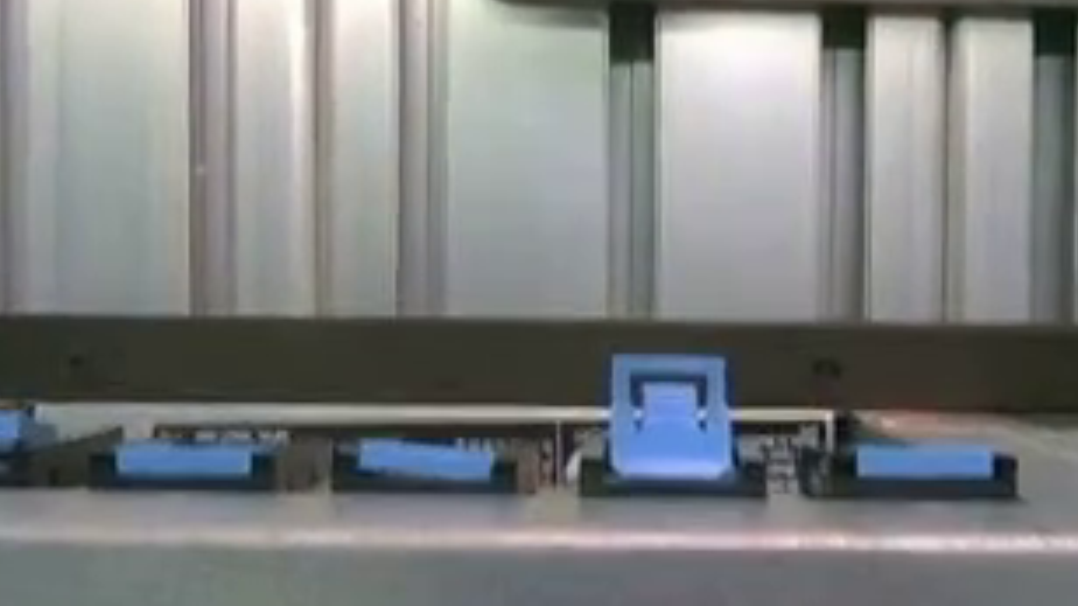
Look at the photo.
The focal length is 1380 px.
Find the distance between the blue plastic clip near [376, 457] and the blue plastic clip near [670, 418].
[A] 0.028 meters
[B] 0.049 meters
A
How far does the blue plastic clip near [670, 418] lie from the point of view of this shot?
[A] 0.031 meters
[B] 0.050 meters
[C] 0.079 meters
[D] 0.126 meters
D
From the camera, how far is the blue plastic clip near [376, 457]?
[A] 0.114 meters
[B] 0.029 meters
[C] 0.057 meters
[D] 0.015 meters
A
